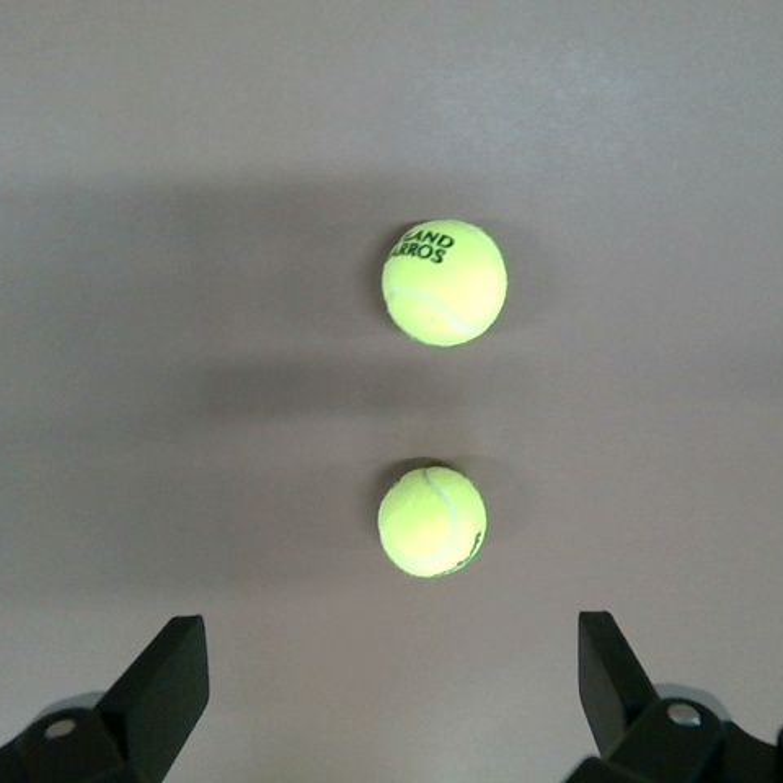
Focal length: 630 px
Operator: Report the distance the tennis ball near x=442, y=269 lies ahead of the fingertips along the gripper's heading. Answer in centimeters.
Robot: 16.8
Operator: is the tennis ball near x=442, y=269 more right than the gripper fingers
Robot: yes
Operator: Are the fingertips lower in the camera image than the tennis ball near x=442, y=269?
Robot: yes
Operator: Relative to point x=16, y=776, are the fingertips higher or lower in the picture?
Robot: higher
